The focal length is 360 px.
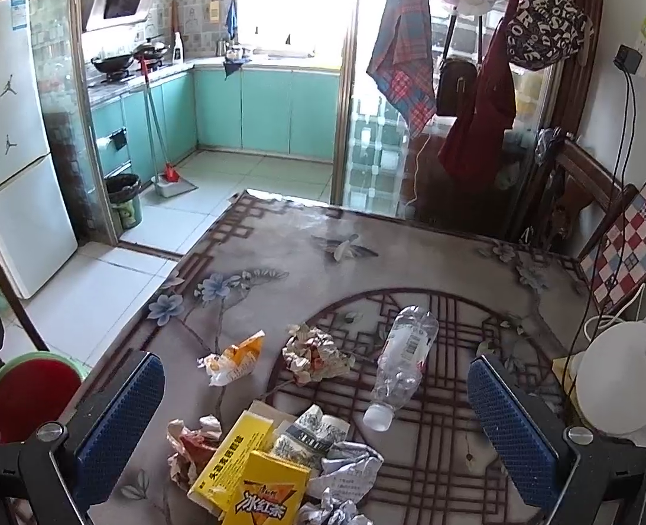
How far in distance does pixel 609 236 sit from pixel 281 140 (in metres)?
2.50

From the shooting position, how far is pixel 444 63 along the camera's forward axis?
3.054ft

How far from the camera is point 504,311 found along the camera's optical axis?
1.889 ft

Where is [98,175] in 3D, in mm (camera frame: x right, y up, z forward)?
(-1161, 446, 1599)

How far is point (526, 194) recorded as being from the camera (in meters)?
1.08

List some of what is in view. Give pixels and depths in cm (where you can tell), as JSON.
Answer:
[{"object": "empty plastic bottle", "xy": [399, 360], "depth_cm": 43.0}, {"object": "patterned table", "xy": [428, 259], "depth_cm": 67.4}, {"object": "snack wrapper", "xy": [236, 360], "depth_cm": 43.2}, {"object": "white kettle-like appliance", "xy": [626, 383]}, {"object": "yellow box", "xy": [227, 460], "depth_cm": 31.7}, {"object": "yellow drink carton", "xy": [260, 519], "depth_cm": 25.9}]

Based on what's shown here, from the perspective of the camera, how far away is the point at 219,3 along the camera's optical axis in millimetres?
2561

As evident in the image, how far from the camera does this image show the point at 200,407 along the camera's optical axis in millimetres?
409

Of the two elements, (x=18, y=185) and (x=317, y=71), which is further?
(x=317, y=71)

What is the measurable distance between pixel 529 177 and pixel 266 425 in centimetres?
113.9

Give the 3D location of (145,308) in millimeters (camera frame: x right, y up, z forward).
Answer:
(-281, -75, 527)

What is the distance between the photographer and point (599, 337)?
418 mm

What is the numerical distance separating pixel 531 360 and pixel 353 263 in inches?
13.83

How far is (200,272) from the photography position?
23.74 inches

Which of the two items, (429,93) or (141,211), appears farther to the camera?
(141,211)

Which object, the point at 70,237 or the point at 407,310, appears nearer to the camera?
the point at 407,310

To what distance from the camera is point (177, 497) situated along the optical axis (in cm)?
31.2

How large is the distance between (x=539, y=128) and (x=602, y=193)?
16.39 inches
